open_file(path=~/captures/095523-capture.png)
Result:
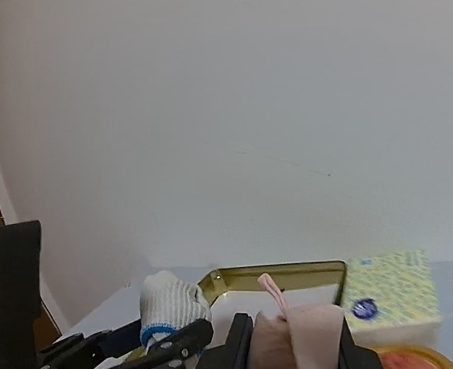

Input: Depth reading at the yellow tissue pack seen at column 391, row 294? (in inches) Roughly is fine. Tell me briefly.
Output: About 9 inches from the camera.
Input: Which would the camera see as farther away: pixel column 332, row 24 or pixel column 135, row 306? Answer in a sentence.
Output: Pixel column 135, row 306 is more distant.
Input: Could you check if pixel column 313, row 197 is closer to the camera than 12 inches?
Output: no
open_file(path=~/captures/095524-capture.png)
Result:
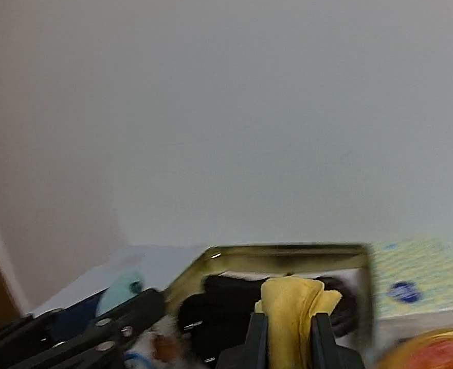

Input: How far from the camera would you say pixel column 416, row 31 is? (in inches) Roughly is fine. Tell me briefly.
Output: Roughly 11 inches from the viewpoint.
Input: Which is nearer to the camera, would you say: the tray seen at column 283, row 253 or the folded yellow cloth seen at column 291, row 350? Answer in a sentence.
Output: The closer one is the folded yellow cloth.
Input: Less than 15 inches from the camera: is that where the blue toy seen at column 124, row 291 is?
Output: yes
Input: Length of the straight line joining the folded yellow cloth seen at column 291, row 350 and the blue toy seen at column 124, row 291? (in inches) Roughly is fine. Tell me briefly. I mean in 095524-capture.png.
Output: Looks like 5 inches.
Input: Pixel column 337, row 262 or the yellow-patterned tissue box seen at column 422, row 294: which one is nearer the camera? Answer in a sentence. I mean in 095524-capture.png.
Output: The yellow-patterned tissue box seen at column 422, row 294 is closest.
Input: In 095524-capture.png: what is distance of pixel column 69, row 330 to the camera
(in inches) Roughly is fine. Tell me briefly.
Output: Estimated at 6 inches.
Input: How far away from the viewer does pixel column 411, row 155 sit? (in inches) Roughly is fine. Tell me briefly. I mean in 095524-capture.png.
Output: About 13 inches.
